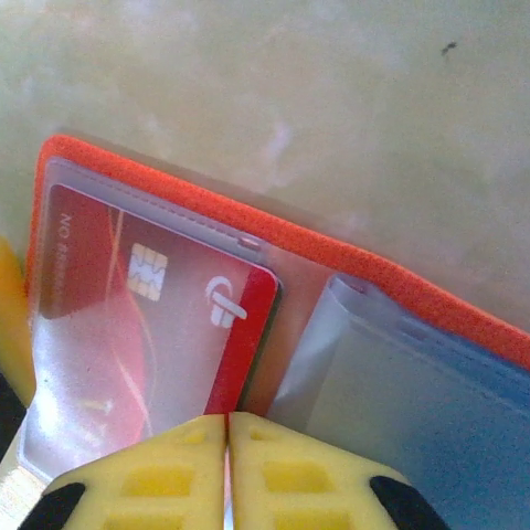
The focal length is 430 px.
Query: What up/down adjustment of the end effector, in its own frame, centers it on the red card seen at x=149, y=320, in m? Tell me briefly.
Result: You'd move 0.020 m up.
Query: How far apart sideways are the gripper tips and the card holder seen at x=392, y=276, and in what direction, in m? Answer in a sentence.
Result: The horizontal offset in the image from the tool tip to the card holder seen at x=392, y=276 is 0.028 m right.
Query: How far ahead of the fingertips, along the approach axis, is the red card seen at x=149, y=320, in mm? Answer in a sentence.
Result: The gripper's remaining advance to be level with the red card seen at x=149, y=320 is 14 mm.
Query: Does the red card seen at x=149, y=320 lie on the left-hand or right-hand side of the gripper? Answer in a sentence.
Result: Aligning the TCP with the red card seen at x=149, y=320 requires a shift to the left.
